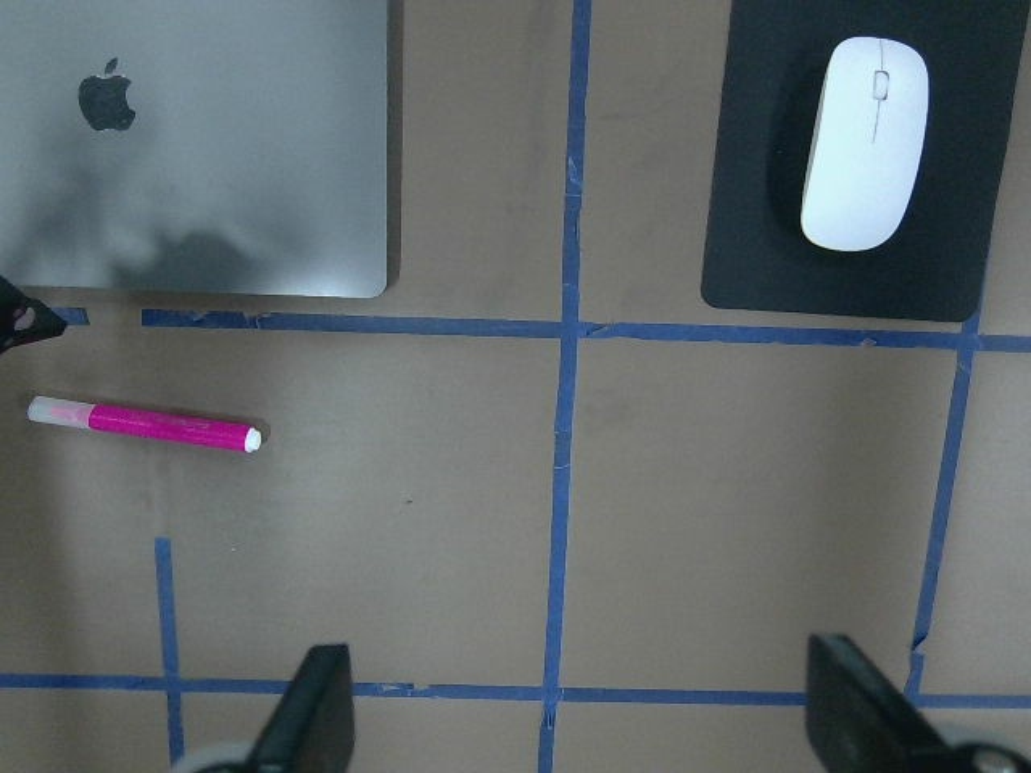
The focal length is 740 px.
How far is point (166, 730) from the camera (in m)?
0.489
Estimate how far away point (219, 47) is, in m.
0.400
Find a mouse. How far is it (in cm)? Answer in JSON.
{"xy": [872, 113], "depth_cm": 39.4}
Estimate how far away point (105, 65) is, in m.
0.400
